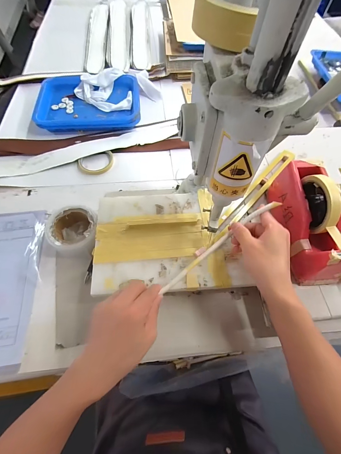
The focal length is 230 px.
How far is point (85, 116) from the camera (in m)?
0.650
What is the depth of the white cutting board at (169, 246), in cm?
43.2
